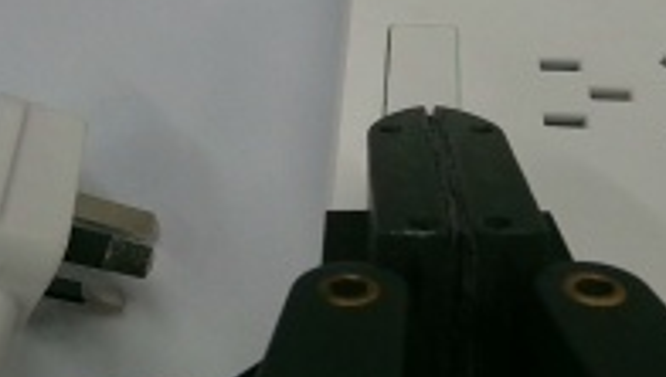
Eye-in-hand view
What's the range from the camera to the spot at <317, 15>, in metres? 0.18
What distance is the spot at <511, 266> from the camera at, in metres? 0.07
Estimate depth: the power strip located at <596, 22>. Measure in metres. 0.14
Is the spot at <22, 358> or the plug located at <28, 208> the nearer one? plug located at <28, 208>
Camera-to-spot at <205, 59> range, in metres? 0.18
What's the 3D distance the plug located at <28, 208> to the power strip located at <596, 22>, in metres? 0.11
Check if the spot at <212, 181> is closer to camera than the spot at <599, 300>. no
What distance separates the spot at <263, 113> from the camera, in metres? 0.17
